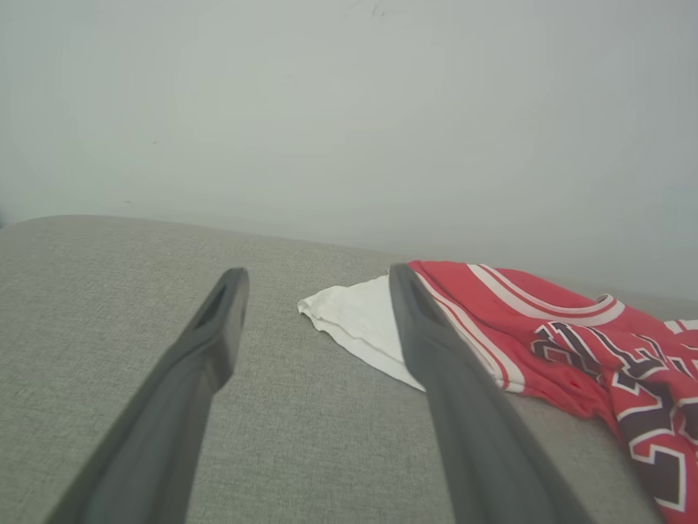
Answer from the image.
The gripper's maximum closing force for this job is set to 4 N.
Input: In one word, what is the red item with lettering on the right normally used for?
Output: Wearing
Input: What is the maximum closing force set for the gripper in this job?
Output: The maximum closing force is set to 4 N.
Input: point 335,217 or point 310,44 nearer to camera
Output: point 310,44
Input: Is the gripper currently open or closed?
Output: The gripper is open.
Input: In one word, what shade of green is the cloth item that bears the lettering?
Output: Red
